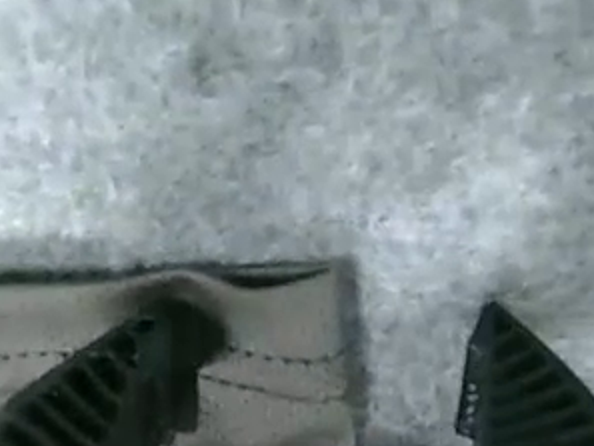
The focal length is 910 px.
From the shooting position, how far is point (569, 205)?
11.1 centimetres

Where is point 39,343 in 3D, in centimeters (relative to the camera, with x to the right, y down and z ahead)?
(-3.3, 1.5, 11.6)

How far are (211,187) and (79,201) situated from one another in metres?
0.016

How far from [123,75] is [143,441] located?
4.5 cm

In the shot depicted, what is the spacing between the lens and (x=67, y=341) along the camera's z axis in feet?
0.381

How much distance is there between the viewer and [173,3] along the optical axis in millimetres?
96

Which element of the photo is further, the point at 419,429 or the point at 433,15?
the point at 419,429

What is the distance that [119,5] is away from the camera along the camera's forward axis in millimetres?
96

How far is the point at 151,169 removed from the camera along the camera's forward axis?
107mm

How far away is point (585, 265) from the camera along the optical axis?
11.6 cm

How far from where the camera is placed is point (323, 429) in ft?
0.412

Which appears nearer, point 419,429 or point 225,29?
point 225,29

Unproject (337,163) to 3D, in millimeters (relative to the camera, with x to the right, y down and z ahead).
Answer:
(5, -7, 108)

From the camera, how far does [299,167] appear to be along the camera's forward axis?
0.354ft

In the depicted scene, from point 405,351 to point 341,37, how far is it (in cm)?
4.6

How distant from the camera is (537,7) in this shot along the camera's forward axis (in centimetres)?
9.7

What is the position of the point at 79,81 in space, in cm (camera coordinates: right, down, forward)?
(-2.5, -1.6, 10.1)

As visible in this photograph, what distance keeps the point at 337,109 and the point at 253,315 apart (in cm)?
3.0

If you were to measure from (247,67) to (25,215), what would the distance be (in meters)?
0.034
